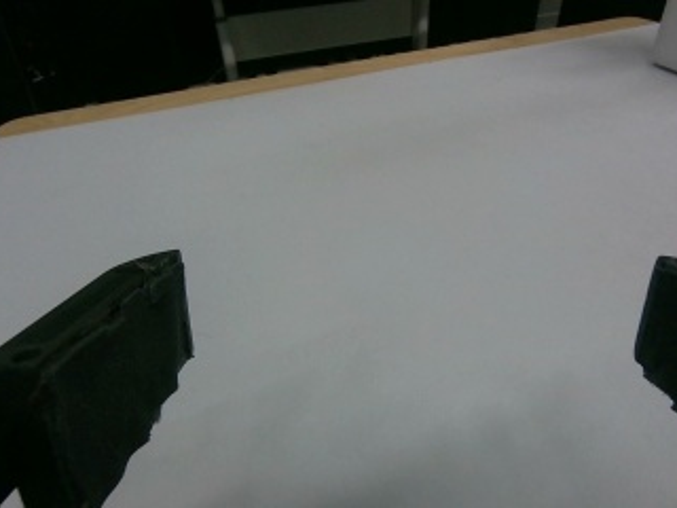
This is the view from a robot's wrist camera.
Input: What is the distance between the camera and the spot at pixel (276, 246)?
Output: The estimated depth of the spot at pixel (276, 246) from the camera is 25 cm.
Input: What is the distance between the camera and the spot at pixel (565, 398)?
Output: The estimated depth of the spot at pixel (565, 398) from the camera is 17 cm.
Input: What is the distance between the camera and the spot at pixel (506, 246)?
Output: The estimated depth of the spot at pixel (506, 246) from the camera is 23 cm.
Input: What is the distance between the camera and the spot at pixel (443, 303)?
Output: The estimated depth of the spot at pixel (443, 303) from the camera is 21 cm.
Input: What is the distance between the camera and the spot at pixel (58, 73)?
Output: The estimated depth of the spot at pixel (58, 73) from the camera is 166 cm.
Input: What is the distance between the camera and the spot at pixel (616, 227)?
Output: The estimated depth of the spot at pixel (616, 227) from the camera is 24 cm.
